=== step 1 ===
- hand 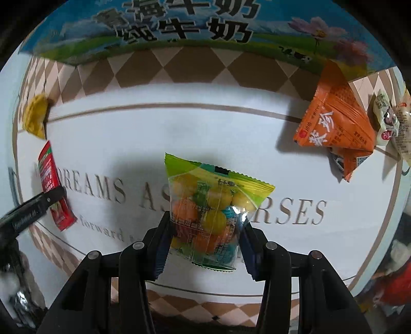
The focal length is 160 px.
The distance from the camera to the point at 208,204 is 89 mm.
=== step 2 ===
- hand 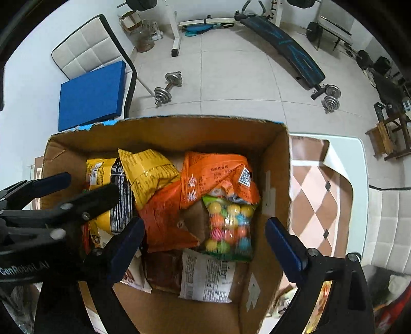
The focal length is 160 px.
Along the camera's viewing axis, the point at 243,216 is 187 mm out.
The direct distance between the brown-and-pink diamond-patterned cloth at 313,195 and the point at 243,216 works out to 127 mm.
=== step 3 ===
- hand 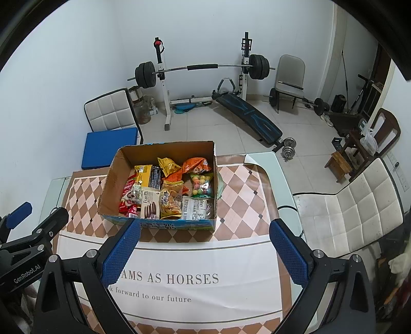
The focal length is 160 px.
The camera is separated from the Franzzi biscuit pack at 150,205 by 436 mm.
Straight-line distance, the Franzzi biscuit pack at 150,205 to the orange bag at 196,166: 188 mm.
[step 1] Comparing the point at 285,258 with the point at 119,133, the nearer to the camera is the point at 285,258.
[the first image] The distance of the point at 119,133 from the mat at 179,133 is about 65 mm.
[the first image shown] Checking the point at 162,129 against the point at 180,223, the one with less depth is the point at 180,223.
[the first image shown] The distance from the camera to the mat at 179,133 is 134 mm.
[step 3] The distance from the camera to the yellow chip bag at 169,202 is 410 mm.
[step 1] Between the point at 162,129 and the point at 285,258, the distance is 133 mm.
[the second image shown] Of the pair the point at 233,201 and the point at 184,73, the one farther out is the point at 184,73.
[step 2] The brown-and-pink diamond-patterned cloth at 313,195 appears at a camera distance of 205 mm.
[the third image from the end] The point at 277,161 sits 130 mm from the camera.
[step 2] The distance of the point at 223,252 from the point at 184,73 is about 1309 mm.
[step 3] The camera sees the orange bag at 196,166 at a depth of 501 mm.
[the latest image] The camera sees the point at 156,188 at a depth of 483 mm.
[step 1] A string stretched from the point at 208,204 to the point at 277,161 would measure 80 mm.
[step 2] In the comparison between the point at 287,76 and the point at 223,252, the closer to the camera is the point at 223,252.
